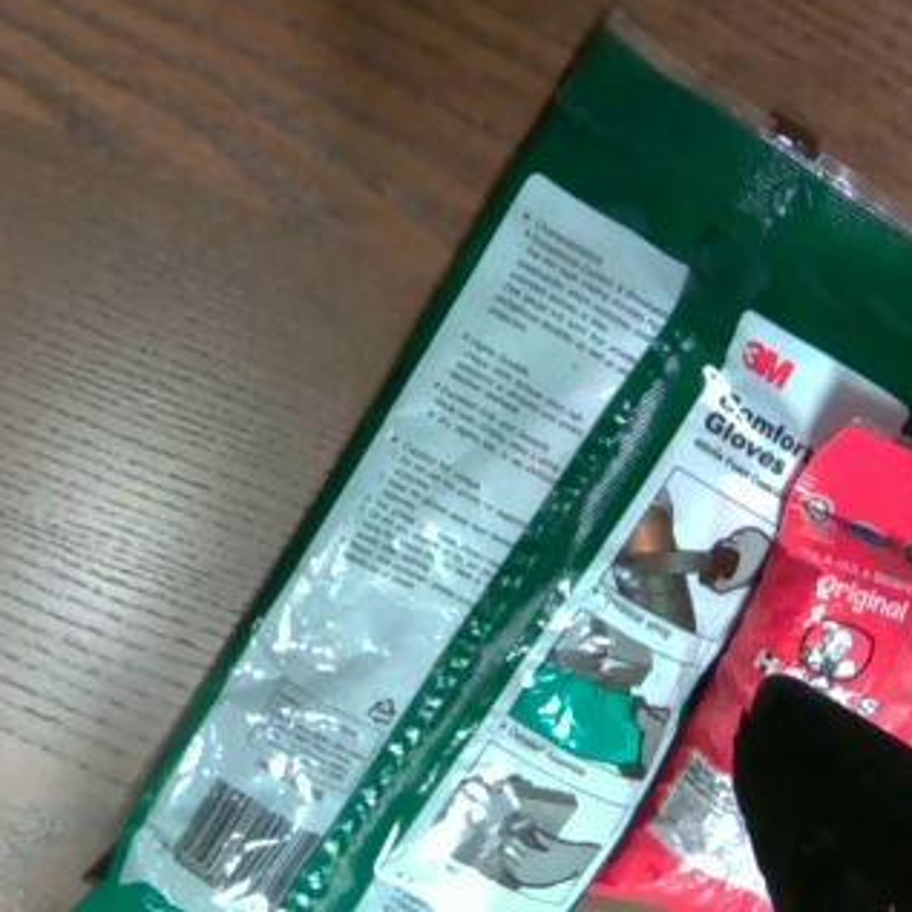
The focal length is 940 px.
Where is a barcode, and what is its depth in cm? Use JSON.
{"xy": [240, 850], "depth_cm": 27.9}
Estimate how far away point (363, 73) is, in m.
0.24
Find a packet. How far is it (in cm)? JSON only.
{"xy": [694, 309], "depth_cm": 25.1}
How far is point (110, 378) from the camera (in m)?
0.26
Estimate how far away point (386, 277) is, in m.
0.26
